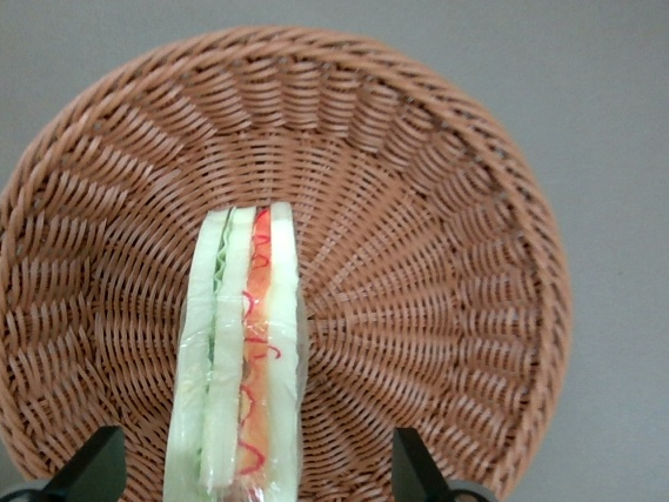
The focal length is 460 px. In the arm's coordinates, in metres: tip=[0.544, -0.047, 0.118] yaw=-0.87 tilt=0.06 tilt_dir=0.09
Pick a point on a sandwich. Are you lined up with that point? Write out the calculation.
Sandwich: at (240, 389)
Where the gripper would land: (262, 429)
Offset right in the picture ≈ -0.008 m
Offset up in the picture ≈ 0.012 m
Picture right, in the arm's axes = (cos(yaw), sin(yaw)) = (cos(-0.87), sin(-0.87)) = (0.645, -0.764)
Picture up, in the arm's axes = (-sin(yaw), cos(yaw)) = (0.764, 0.645)
Move = offset right × picture right + offset up × picture up = -0.008 × (0.645, -0.764) + 0.012 × (0.764, 0.645) = (0.004, 0.014) m
Target = tip + move = (0.544, -0.047) + (0.004, 0.014) = (0.548, -0.033) m
Distance to move = √(0.004² + 0.014²) = 0.015 m
Lined up (within 0.02 m)? 0.015 < 0.02, so yes
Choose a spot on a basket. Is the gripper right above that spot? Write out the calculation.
Basket: at (422, 235)
Where the gripper would land: (262, 429)
Offset right in the picture ≈ 0.089 m
Offset up in the picture ≈ 0.070 m
Picture right, in the arm's axes = (cos(yaw), sin(yaw)) = (cos(-0.87), sin(-0.87)) = (0.645, -0.764)
Picture up, in the arm's axes = (-sin(yaw), cos(yaw)) = (0.764, 0.645)
Move = offset right × picture right + offset up × picture up = 0.089 × (0.645, -0.764) + 0.070 × (0.764, 0.645) = (0.111, -0.023) m
Target = tip + move = (0.544, -0.047) + (0.111, -0.023) = (0.655, -0.070) m
Distance to move = √(0.111² + (-0.023)²) = 0.113 m
Lined up (within 0.02 m)? 0.113 ≥ 0.02, so no
